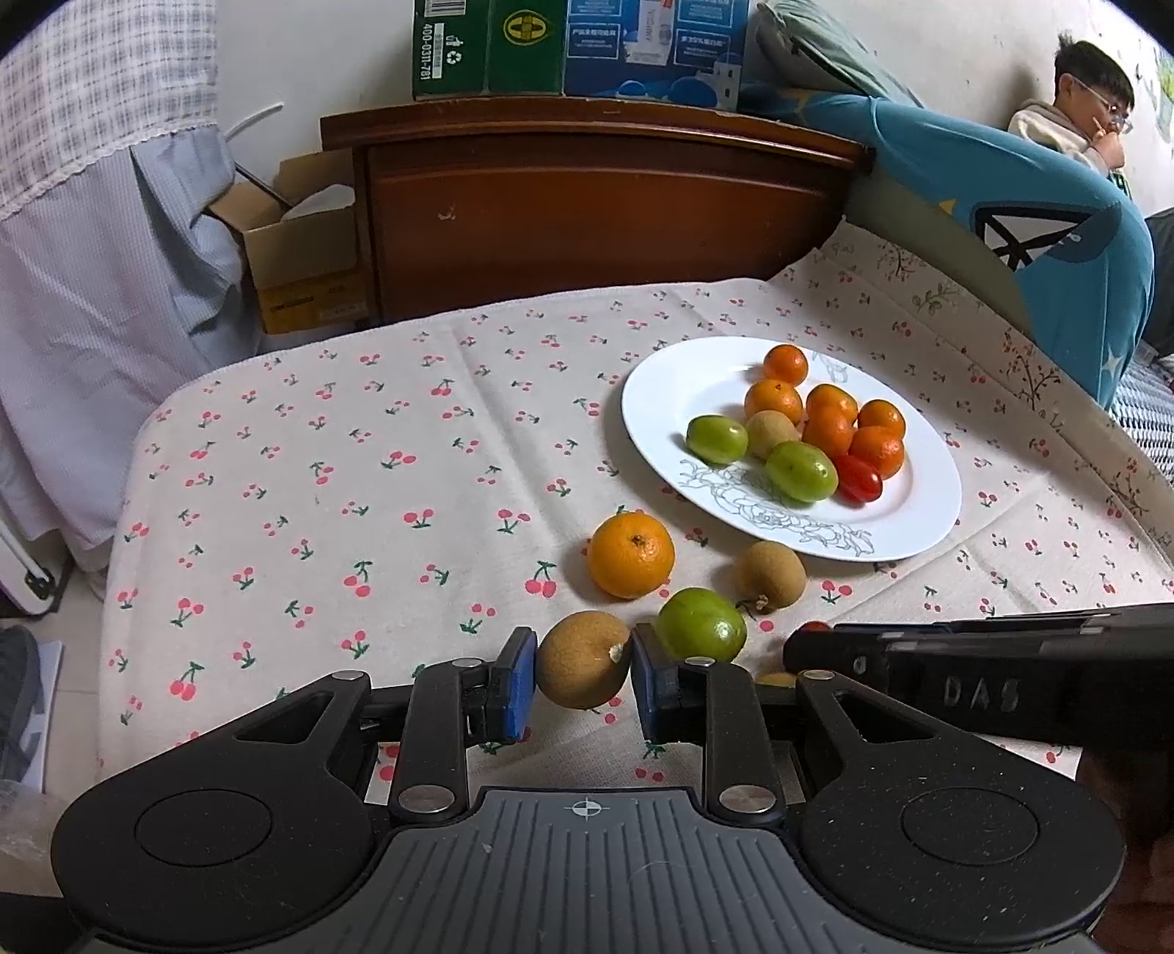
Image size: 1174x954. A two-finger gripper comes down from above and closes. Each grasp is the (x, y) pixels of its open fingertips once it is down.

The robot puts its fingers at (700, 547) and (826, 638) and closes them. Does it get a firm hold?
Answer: Yes

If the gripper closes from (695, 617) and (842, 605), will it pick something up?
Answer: Yes

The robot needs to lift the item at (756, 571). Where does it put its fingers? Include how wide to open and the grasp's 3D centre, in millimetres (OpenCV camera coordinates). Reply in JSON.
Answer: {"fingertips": [[711, 561], [819, 616]], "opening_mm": 52, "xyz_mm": [73, 34, 218]}

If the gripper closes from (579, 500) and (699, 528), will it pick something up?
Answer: No

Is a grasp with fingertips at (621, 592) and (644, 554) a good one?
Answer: No

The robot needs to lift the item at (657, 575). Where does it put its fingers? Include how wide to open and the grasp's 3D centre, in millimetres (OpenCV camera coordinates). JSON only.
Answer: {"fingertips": [[561, 557], [694, 583]], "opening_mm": 55, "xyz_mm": [16, 25, 219]}

